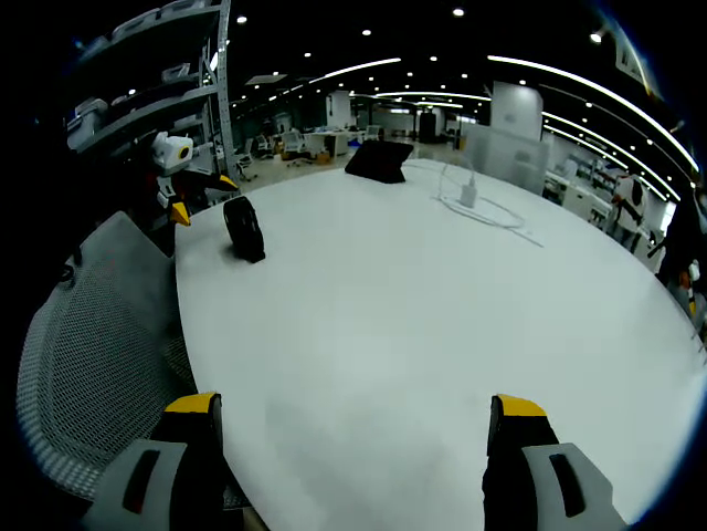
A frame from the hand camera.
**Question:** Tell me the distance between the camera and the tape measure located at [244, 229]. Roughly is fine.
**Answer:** roughly 318 millimetres

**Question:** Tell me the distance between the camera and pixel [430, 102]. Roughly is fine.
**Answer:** roughly 4326 millimetres

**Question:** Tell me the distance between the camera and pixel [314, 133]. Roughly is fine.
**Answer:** roughly 3757 millimetres

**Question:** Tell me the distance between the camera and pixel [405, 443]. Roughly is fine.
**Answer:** roughly 141 millimetres

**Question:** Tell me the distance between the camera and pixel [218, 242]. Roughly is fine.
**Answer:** roughly 373 millimetres

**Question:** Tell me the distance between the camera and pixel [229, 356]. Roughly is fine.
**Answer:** roughly 197 millimetres

